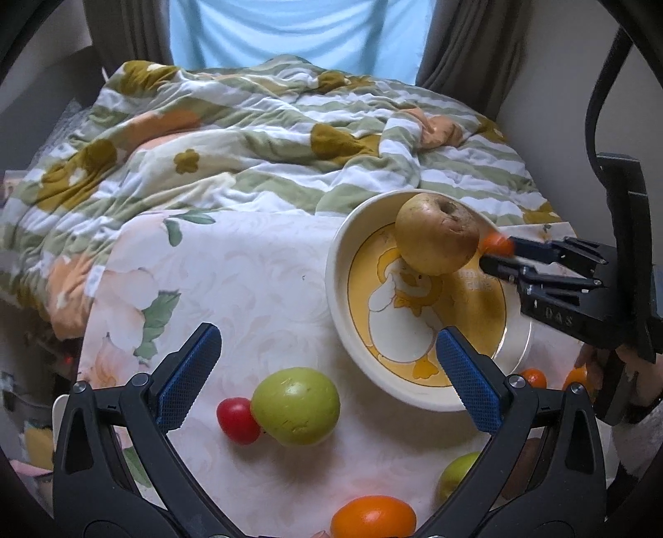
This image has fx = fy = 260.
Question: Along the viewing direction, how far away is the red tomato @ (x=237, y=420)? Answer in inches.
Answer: Looks like 5.1 in.

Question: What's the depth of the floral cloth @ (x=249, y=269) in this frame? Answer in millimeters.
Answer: Somewhere near 213 mm.

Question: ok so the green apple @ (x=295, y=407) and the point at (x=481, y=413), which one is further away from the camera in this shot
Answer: The green apple @ (x=295, y=407) is further away.

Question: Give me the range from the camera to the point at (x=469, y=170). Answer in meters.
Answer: It's about 0.643 m away.

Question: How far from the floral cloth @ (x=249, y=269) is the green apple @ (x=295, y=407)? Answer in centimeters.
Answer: Approximately 12.7 cm.

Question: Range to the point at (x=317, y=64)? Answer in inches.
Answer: Approximately 41.2 in.

